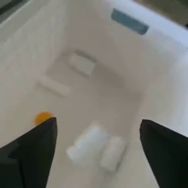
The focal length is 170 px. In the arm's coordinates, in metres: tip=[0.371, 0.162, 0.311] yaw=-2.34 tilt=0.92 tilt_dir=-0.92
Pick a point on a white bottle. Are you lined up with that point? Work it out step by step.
White bottle: at (96, 146)
Going straight down, the gripper lands at: (62, 177)
Error right in the image ≈ 0.075 m
Error up in the image ≈ 0.066 m
Image right, in the arm's axes = (cos(yaw), sin(yaw)) = (cos(-2.34), sin(-2.34)) = (-0.696, -0.718)
Image up, in the arm's axes = (-sin(yaw), cos(yaw)) = (0.718, -0.696)
Move = error right * image right + error up * image up = 0.075 * (-0.696, -0.718) + 0.066 * (0.718, -0.696) = (-0.005, -0.100) m
New position = tip + move = (0.371, 0.162) + (-0.005, -0.100) = (0.366, 0.062) m
Length of the move = sqrt((-0.005)^2 + (-0.100)^2) = 0.100 m
Lined up (within 0.02 m)? 0.100 >= 0.02, so no
